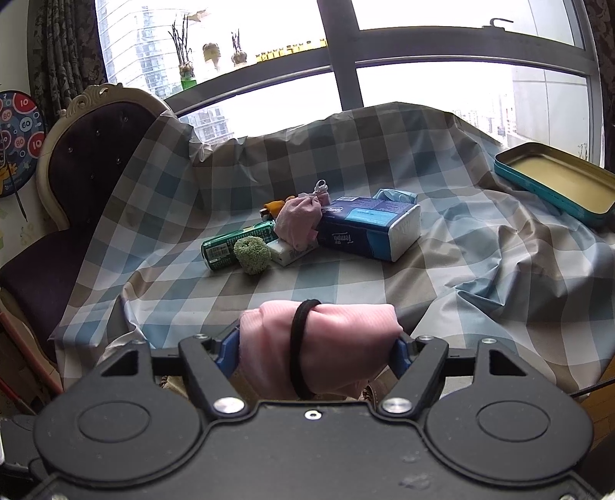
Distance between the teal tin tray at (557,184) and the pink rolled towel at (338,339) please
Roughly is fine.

634 millimetres.

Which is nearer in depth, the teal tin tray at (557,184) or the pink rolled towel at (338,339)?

The pink rolled towel.

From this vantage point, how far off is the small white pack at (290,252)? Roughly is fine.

458 millimetres.

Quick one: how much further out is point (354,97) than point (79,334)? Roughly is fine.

355 millimetres.

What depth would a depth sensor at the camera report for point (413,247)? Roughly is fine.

414 millimetres.

